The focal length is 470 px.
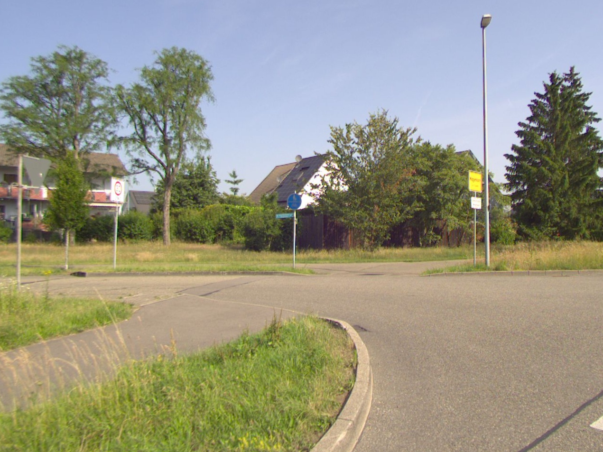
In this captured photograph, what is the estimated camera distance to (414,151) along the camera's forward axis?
89.9 ft

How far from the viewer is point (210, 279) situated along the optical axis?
1511 cm

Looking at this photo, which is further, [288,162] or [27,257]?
[288,162]

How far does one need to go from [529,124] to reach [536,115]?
2.07m

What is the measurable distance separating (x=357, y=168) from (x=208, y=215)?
15.3 meters

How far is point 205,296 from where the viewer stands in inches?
438

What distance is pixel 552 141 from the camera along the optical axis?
137 ft

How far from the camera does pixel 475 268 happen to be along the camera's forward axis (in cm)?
1472

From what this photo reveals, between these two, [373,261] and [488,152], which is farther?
[373,261]

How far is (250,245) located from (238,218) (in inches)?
288

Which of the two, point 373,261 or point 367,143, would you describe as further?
point 367,143

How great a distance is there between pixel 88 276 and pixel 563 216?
36.8 metres

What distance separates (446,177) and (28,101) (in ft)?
96.9

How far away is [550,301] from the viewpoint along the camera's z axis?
28.8 ft

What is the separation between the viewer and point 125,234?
3966cm

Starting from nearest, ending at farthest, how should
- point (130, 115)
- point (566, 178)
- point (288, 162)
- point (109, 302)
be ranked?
point (109, 302) < point (130, 115) < point (566, 178) < point (288, 162)

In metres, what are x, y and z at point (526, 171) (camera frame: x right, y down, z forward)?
(19.90, -4.63, 40.73)

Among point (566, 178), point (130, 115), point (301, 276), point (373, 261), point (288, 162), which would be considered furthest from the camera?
point (288, 162)

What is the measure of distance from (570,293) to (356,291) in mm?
4571

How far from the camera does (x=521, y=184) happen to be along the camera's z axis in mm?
42687

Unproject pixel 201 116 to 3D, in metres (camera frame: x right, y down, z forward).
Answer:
(-7.40, -7.78, 35.09)

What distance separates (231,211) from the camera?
4136cm

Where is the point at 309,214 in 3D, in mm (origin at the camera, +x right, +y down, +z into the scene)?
(584, -778, 31367)
